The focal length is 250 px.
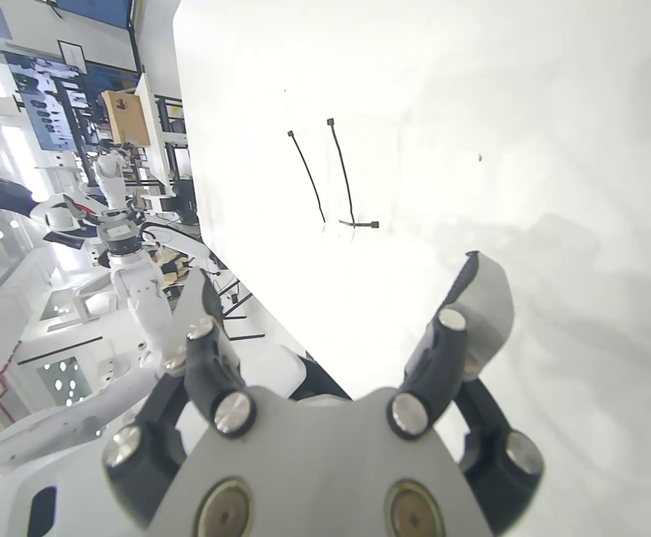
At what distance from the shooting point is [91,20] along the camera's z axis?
338.8cm

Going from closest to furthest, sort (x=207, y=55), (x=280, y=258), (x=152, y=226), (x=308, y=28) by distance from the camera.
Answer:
(x=308, y=28) < (x=280, y=258) < (x=207, y=55) < (x=152, y=226)

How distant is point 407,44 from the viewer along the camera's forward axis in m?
0.165

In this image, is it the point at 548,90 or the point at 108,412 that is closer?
the point at 548,90

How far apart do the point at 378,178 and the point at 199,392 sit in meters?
0.197

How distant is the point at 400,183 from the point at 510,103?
3.14 inches

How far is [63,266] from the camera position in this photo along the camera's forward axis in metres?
4.467

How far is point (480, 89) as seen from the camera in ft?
0.460

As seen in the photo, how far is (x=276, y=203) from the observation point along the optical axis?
0.355 metres

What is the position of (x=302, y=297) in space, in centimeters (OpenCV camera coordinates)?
(-4.0, 6.4, 35.0)

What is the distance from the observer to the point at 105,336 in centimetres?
451.6

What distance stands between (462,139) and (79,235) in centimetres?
205.0

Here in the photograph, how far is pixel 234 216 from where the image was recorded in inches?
20.06

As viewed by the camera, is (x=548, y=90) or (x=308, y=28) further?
(x=308, y=28)

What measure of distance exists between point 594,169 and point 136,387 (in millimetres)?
943

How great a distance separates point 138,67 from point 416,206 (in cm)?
600.3

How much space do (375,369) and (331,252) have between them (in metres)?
0.141

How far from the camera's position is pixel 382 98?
0.618ft

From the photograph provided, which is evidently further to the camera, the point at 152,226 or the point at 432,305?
the point at 152,226

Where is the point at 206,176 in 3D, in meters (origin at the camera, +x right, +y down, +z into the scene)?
(-0.325, -0.207, 0.601)

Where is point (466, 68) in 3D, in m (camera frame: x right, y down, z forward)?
(0.084, -0.116, 0.143)

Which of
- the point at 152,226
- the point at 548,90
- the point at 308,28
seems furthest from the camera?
the point at 152,226

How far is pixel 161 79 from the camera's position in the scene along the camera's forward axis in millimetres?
3112
